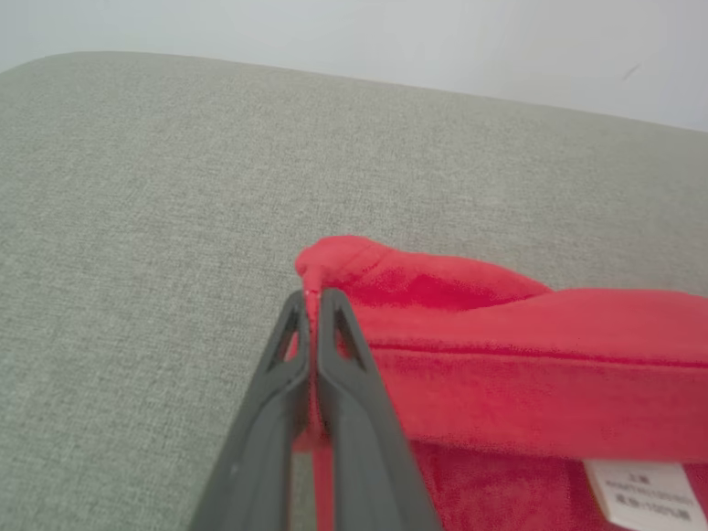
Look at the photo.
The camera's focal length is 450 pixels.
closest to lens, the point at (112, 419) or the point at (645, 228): The point at (112, 419).
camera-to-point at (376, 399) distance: 8 cm.
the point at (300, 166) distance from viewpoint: 24 cm.
